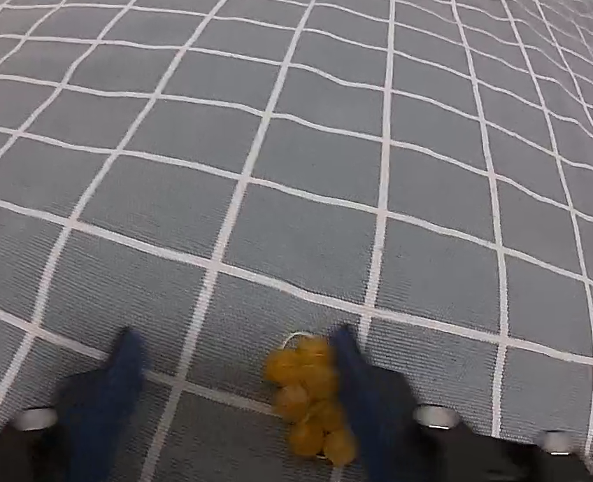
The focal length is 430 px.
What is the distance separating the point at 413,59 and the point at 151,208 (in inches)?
6.40

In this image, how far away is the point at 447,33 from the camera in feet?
0.791

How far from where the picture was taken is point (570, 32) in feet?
0.998

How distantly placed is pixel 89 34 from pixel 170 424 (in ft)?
0.651

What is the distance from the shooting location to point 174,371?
11.1 centimetres

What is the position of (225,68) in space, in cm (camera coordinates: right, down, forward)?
(-3.1, -8.0, 18.5)

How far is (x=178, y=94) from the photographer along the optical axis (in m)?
0.171

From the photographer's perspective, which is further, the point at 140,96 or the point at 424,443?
the point at 140,96

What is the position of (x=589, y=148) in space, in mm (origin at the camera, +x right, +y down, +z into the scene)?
(178, -53, 210)

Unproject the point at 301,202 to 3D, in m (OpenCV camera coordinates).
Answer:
(0.002, -0.013, 0.148)

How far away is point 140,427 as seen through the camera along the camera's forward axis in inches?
4.00

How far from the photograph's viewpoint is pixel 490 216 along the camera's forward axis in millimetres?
161

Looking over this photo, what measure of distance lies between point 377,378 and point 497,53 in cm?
24.1

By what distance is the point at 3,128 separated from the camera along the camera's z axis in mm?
148

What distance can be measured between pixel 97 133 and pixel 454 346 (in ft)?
0.496

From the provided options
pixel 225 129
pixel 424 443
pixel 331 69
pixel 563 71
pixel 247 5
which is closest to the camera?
pixel 424 443

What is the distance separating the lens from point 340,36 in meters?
0.215

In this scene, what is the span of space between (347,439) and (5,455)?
81mm

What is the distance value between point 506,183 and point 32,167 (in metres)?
0.196

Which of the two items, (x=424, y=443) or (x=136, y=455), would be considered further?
(x=136, y=455)

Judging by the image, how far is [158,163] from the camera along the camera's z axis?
0.148 metres

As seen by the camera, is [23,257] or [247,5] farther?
[247,5]

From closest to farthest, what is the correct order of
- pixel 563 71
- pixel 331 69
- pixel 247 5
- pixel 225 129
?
pixel 225 129, pixel 331 69, pixel 247 5, pixel 563 71
